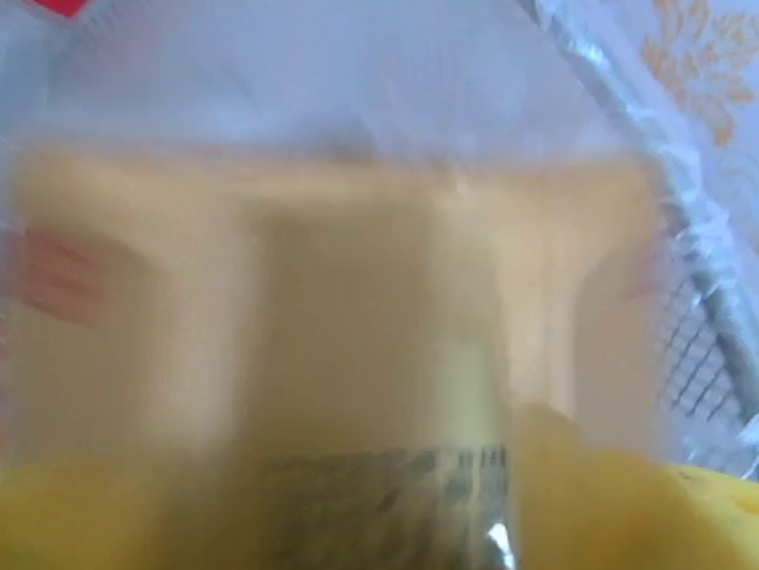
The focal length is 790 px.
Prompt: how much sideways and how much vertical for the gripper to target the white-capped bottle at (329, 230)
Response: Left: 0.1 centimetres, up: 3.8 centimetres.

